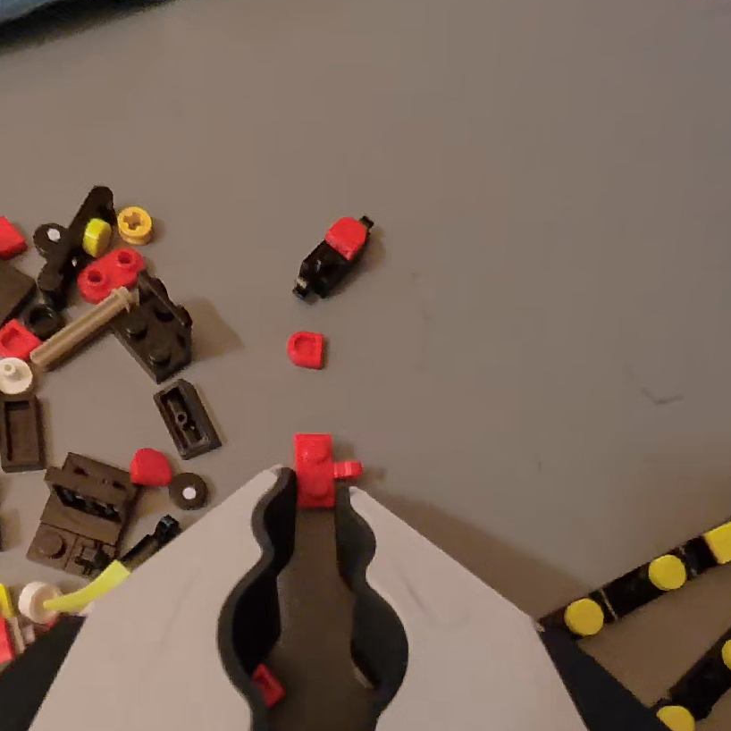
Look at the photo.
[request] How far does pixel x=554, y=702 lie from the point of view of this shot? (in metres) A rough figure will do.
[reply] Around 0.08 metres.
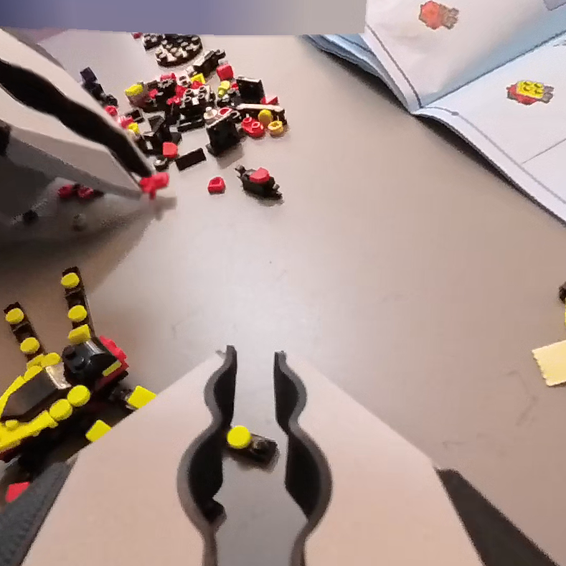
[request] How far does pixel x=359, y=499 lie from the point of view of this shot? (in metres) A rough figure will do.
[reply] Around 0.08 metres.
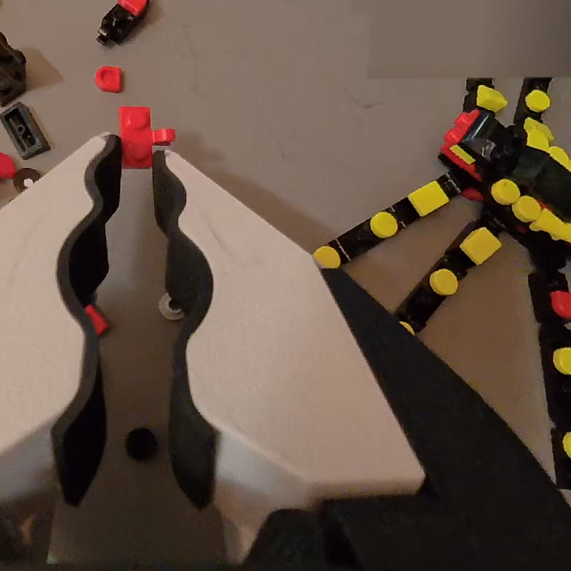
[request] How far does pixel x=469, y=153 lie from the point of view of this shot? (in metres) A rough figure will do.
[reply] Around 0.20 metres.
